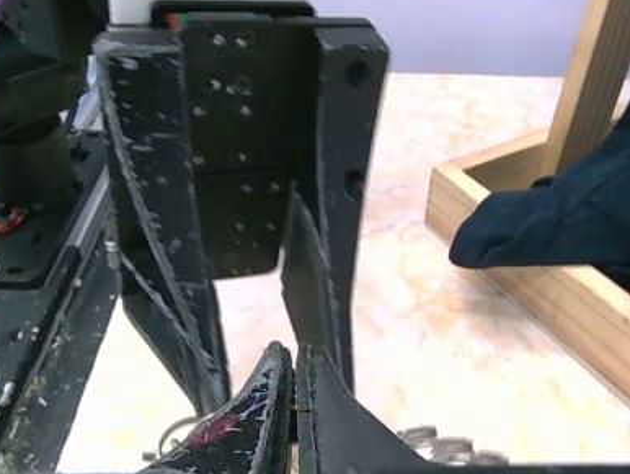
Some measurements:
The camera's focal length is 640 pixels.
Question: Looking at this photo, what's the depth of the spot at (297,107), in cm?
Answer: It's roughly 20.1 centimeters from the lens.

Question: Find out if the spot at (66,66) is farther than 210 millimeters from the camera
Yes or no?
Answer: yes

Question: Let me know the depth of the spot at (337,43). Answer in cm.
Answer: It's roughly 18.2 centimeters from the lens.

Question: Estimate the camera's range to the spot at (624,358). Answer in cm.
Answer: Roughly 34.4 centimeters.

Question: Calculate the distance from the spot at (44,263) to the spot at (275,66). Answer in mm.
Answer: approx 300 millimeters

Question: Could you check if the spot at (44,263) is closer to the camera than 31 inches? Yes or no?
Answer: yes

